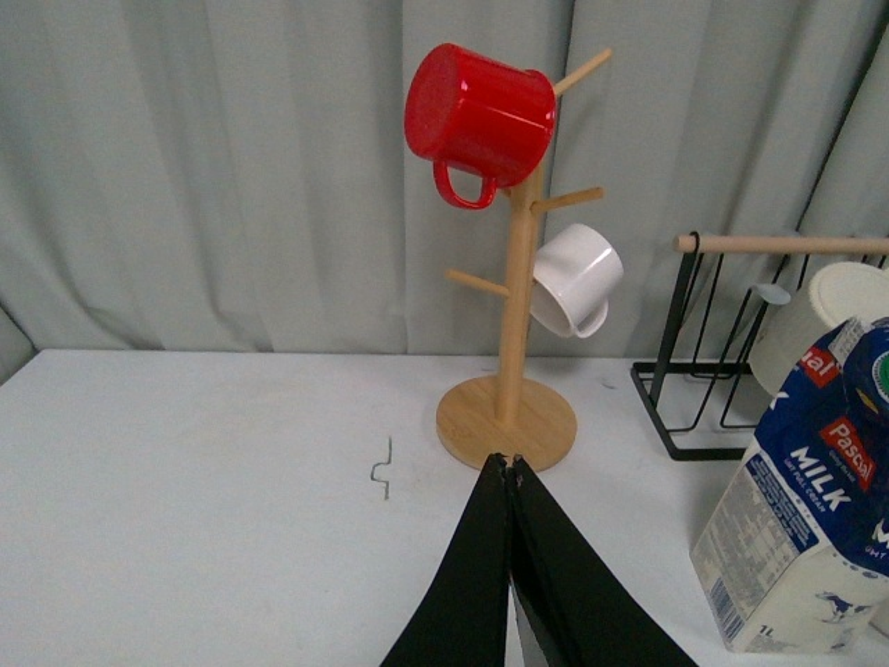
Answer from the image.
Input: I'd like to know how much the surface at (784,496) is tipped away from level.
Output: 70°
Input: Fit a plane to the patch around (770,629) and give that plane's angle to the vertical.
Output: 6°
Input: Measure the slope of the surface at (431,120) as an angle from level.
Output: 73°
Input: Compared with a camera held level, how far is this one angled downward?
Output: 32°
